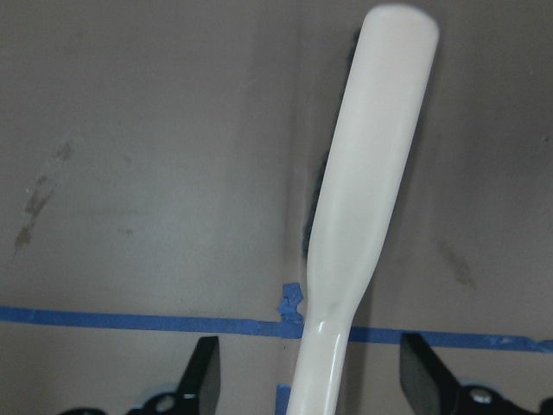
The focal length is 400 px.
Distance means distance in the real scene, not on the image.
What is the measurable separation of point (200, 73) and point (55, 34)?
9.2 centimetres

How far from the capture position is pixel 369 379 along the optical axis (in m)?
0.257

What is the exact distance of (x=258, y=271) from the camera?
0.827 ft

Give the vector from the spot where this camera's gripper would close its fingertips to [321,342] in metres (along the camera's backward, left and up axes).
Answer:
(-0.047, -0.011, -0.012)

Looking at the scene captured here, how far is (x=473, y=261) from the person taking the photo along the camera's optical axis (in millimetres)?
249

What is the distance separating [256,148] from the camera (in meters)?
0.246

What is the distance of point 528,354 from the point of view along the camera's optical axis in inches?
9.98

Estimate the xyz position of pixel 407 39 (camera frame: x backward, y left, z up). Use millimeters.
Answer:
(-202, -65, 85)

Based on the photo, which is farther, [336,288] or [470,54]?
[470,54]

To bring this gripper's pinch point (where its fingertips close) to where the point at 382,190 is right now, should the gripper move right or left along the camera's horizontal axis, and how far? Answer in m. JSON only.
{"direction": "right", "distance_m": 0.039}

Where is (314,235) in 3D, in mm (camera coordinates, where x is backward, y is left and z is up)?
(-214, -19, -14)

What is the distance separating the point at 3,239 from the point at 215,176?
14.1 centimetres

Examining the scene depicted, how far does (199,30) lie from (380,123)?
0.125 meters

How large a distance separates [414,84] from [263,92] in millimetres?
87

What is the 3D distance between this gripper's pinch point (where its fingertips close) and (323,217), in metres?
0.073

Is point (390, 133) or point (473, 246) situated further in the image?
point (473, 246)

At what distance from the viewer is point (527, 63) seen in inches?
9.40

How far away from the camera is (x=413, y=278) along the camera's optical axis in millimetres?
251

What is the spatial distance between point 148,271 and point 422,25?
8.27 inches

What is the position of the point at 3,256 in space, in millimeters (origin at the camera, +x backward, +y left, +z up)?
(-254, 175, -30)

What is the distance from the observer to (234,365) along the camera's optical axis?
25.7 centimetres

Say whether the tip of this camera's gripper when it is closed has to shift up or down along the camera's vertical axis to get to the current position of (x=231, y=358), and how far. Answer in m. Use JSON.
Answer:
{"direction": "down", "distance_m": 0.038}

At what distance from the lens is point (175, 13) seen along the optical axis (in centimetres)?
24.1

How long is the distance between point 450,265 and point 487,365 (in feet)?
0.227

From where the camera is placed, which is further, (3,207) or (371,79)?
(3,207)
